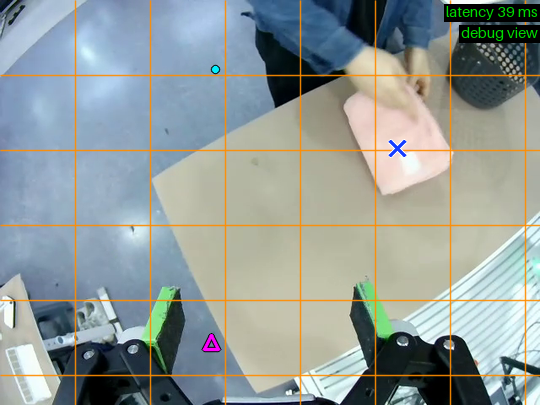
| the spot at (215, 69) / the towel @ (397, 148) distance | 1.54 m |
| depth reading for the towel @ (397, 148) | 0.62 m |
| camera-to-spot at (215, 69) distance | 1.81 m |
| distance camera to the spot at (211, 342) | 1.53 m |
